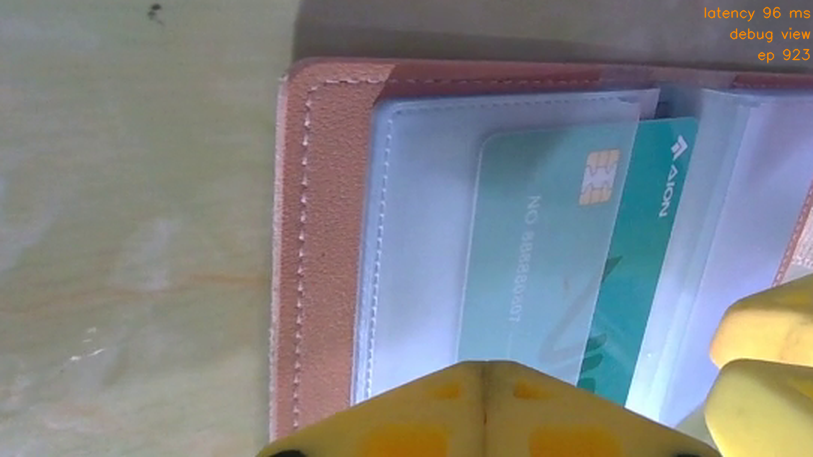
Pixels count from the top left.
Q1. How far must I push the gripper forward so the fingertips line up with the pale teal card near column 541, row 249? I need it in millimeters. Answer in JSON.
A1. {"answer_mm": 20}

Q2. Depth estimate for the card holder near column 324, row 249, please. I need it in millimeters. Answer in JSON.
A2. {"answer_mm": 92}

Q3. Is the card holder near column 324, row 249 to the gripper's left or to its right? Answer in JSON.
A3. {"answer": "left"}

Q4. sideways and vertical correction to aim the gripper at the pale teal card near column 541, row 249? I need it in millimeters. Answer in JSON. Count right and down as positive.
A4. {"right_mm": 10, "down_mm": -7}

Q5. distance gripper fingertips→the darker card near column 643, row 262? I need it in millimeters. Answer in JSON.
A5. {"answer_mm": 49}

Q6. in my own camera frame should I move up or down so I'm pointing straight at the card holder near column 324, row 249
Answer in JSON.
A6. {"answer": "up"}

